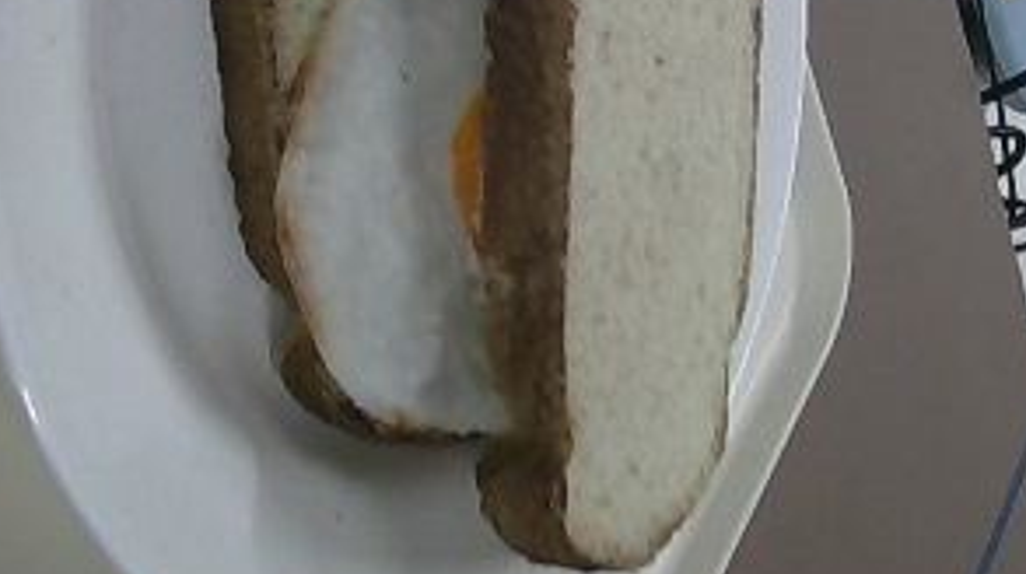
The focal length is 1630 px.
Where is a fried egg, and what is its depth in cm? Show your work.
Position in the image: (376, 194)
Opposite edges: (276, 177), (479, 169)
Apparent span = sqrt((479 - 276)**2 + (177 - 169)**2) = 203 px
Physical span ~ 3.5 cm
Depth = focal length * physical span / apparent span = 1630 * 3.5 / 203 = 28.1 cm
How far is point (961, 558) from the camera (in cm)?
60.6
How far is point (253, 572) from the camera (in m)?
0.250
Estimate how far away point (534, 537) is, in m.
0.267
